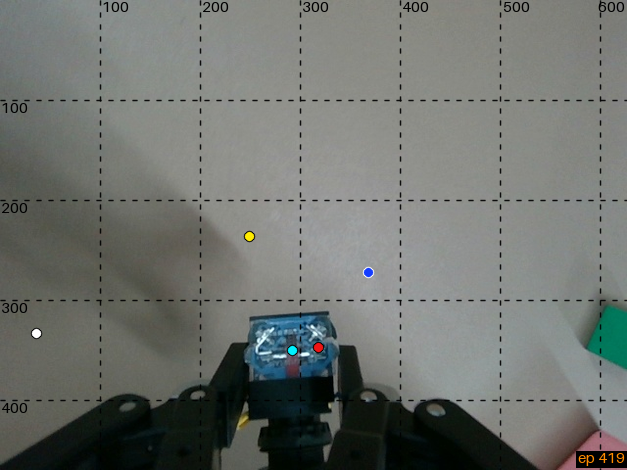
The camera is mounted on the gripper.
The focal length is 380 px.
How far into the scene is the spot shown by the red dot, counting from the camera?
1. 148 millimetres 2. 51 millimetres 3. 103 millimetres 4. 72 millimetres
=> 1
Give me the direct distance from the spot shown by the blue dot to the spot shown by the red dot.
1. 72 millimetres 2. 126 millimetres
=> 2
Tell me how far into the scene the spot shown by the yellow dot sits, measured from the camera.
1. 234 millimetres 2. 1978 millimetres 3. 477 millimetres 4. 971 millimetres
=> 1
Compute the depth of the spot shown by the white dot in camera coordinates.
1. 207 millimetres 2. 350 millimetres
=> 1
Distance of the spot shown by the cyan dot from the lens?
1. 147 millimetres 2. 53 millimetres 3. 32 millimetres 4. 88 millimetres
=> 1
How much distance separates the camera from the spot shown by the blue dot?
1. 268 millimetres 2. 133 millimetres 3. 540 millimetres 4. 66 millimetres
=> 1
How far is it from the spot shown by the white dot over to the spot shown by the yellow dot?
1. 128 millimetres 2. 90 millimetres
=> 1
